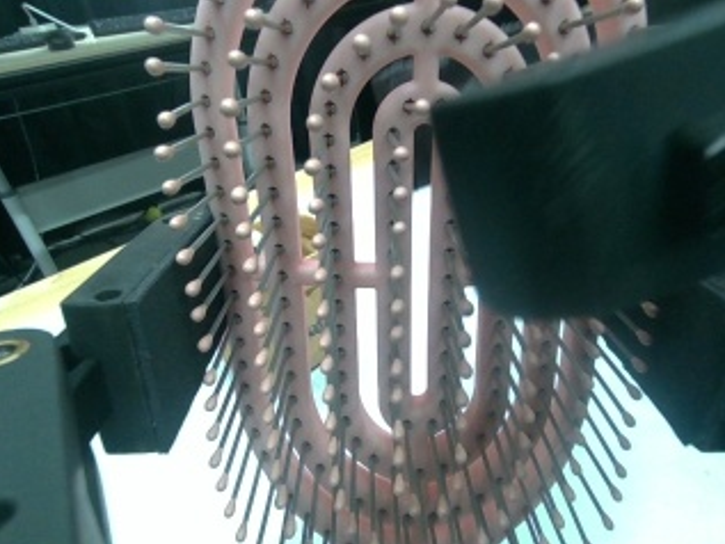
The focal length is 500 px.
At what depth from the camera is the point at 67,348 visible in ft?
0.237

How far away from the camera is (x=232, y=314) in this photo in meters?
0.088

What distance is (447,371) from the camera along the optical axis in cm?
9.2

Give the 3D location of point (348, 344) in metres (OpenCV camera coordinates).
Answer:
(-0.002, 0.013, 0.090)

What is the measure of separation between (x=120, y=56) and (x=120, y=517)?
3.414 feet

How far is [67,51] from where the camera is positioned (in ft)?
3.699

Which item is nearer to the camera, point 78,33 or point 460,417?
point 460,417

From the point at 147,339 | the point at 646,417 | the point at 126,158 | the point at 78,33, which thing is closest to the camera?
the point at 147,339

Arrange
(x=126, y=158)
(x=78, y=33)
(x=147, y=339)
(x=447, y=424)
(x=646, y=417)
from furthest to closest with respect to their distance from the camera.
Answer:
(x=126, y=158) → (x=78, y=33) → (x=646, y=417) → (x=447, y=424) → (x=147, y=339)

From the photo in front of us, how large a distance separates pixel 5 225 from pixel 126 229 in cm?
53.6

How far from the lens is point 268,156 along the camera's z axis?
7.9 cm

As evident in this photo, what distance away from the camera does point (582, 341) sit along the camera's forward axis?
3.58 inches

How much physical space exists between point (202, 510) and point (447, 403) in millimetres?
196

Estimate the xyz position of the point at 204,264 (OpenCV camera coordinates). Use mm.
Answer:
(-26, -1, 85)

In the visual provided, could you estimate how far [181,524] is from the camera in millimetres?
237

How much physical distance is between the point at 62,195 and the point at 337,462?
1.763 m

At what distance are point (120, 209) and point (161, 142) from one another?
1.179ft

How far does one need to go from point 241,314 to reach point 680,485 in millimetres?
234

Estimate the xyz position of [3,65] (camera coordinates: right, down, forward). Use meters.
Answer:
(-0.713, -0.412, 1.020)

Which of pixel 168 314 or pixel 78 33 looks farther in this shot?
pixel 78 33

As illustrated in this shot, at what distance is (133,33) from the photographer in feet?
4.396

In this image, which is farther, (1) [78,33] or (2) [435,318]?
(1) [78,33]

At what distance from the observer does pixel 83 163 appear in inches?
63.85
